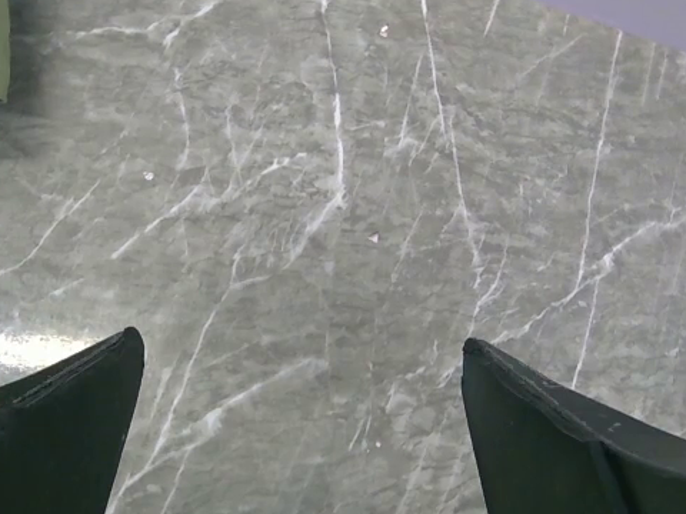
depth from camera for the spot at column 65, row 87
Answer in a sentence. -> It's 0.400 m away.
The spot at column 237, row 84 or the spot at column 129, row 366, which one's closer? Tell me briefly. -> Going with the spot at column 129, row 366.
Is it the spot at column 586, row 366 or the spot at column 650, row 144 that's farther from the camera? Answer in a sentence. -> It's the spot at column 650, row 144.
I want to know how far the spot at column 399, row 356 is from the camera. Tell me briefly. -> Roughly 0.428 m from the viewpoint.
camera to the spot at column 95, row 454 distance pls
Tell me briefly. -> Roughly 0.117 m from the viewpoint.
